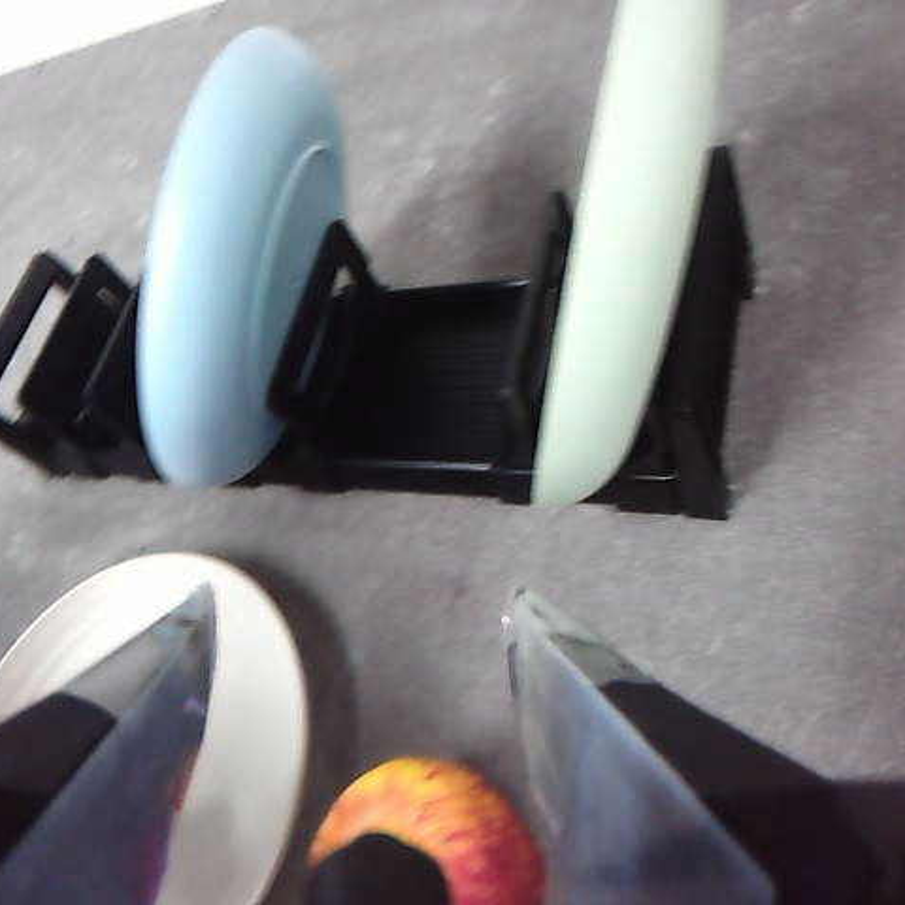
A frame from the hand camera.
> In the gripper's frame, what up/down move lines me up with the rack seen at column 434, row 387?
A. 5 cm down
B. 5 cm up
A.
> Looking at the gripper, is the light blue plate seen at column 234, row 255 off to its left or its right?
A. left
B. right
A.
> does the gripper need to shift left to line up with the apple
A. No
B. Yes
A.
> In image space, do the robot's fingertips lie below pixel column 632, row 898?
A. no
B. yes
A.
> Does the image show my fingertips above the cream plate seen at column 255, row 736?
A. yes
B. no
A.
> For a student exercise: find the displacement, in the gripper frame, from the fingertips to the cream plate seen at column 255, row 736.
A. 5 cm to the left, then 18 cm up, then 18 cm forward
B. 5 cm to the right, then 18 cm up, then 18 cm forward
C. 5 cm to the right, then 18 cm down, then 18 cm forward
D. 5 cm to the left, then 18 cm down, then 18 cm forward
D.
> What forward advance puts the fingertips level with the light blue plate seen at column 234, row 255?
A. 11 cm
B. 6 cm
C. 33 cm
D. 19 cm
D.
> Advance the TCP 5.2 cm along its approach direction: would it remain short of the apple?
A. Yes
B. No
A.
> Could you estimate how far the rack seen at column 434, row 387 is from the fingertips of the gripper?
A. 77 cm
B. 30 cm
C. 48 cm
B.
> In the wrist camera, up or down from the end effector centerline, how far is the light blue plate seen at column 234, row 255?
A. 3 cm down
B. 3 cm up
B.
